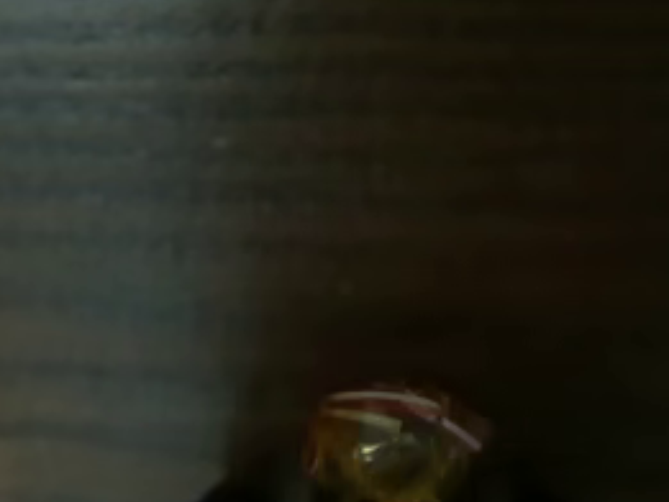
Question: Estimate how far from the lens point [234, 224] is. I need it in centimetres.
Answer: 8.0 cm or so.

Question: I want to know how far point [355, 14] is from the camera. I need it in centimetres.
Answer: Its depth is about 7.2 cm.

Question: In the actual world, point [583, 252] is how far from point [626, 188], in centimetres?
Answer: Estimated: 0.7 cm.

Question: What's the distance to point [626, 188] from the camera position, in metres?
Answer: Estimated at 0.075 m.

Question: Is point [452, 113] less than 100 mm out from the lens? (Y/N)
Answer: Y

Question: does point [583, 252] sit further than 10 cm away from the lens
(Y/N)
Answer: N

